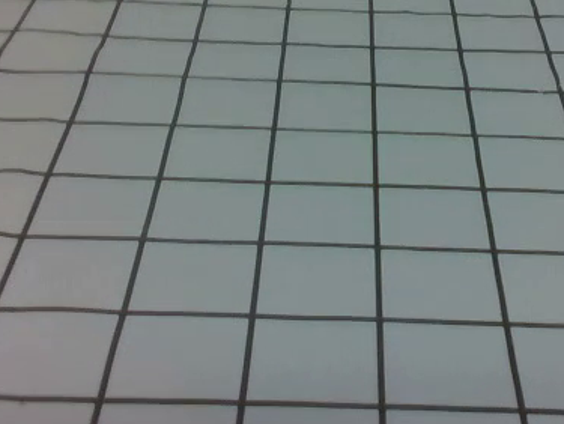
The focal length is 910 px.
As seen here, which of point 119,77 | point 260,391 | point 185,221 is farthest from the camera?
point 119,77

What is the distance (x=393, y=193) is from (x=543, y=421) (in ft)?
0.42

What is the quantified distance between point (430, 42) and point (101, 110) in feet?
0.61

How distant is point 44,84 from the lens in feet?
1.54

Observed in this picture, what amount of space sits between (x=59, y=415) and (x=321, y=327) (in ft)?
0.33

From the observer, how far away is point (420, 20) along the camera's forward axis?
1.723 feet

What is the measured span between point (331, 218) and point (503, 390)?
0.11m

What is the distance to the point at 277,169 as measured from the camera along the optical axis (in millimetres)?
426

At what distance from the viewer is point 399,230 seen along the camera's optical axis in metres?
0.40

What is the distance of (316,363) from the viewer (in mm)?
344

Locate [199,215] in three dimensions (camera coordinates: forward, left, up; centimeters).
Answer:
(40.2, 3.6, -0.2)

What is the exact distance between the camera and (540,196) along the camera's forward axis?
414 mm

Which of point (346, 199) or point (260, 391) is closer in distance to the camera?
point (260, 391)

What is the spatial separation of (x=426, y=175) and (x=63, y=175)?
16.6 centimetres

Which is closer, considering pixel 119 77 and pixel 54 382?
pixel 54 382

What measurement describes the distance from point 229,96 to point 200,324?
14.9 cm

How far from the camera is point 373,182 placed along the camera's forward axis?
0.42 m

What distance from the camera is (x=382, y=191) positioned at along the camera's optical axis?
415mm

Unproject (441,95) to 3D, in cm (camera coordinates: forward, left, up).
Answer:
(47.0, -8.4, 6.1)

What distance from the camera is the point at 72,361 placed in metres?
0.34

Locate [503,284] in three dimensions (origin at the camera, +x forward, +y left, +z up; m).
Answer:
(0.374, -0.092, -0.030)

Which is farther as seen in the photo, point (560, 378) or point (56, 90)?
point (56, 90)

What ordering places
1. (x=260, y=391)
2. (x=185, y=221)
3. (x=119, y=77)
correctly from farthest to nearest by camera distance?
(x=119, y=77) > (x=185, y=221) > (x=260, y=391)
